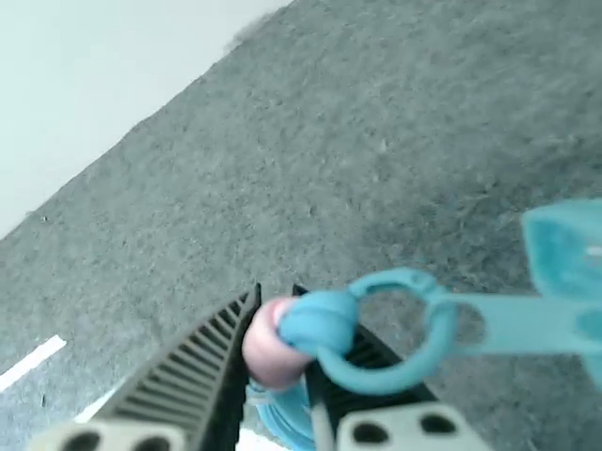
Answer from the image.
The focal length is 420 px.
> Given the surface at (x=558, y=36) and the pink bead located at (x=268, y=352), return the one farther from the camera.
the surface at (x=558, y=36)
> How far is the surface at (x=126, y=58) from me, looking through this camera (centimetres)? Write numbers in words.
forty-two centimetres
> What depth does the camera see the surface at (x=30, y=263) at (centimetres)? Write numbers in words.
forty-two centimetres
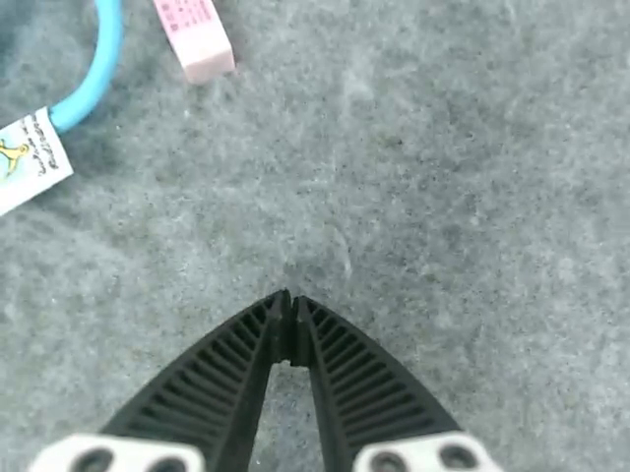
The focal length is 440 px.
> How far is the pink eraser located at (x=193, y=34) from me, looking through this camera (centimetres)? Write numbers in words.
thirteen centimetres
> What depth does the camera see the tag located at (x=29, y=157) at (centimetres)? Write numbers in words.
twelve centimetres
